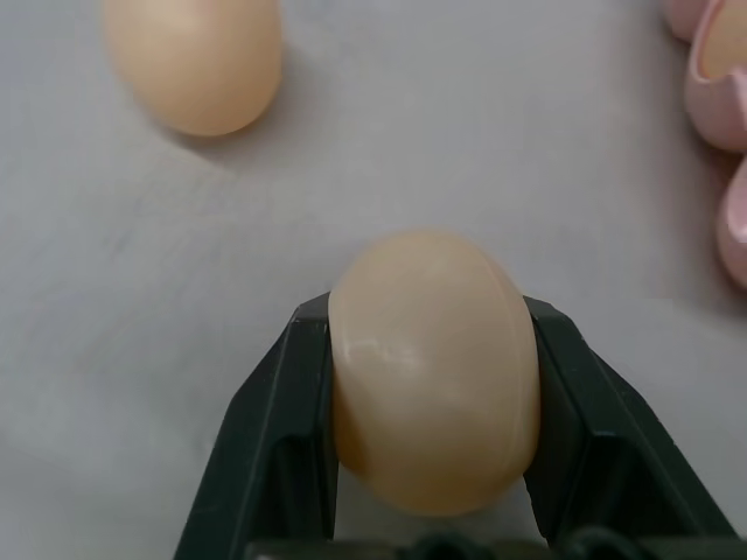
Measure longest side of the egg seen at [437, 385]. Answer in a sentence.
The longest measurement of the egg seen at [437, 385] is around 1.9 inches.
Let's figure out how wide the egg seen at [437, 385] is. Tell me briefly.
The egg seen at [437, 385] has a width of 1.2 inches.
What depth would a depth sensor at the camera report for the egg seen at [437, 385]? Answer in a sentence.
The scene depth at the egg seen at [437, 385] is 2.6 inches.
